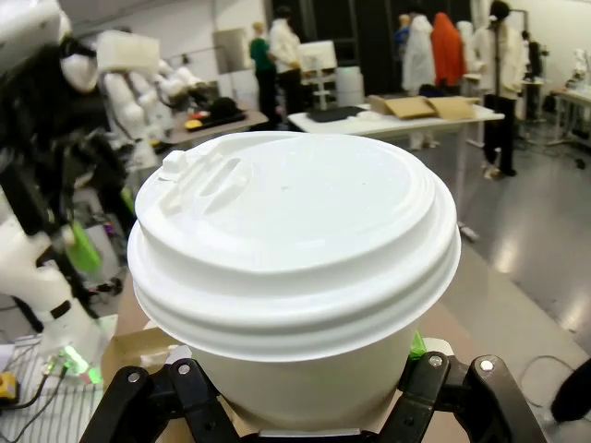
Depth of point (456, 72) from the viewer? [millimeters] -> 3813 millimeters
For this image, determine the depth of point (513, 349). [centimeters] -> 127.2 centimeters
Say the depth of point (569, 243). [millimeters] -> 1859 millimeters
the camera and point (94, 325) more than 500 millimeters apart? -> yes
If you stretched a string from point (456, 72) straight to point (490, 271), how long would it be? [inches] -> 129.3 inches
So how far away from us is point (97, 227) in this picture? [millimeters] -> 2041 millimeters
